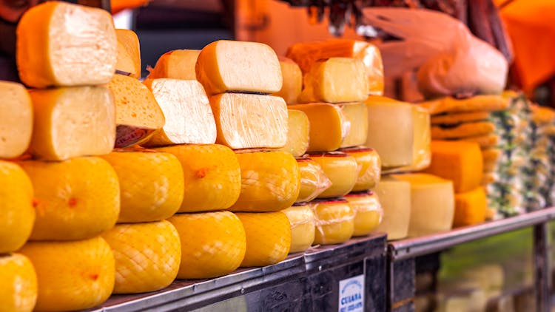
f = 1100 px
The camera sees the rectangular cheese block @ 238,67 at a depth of 206 centimeters.
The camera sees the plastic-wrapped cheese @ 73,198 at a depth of 170 centimeters.
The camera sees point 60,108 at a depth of 170 centimeters.
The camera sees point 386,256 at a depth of 259 centimeters.
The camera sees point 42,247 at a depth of 170 centimeters.
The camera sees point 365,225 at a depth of 249 centimeters.
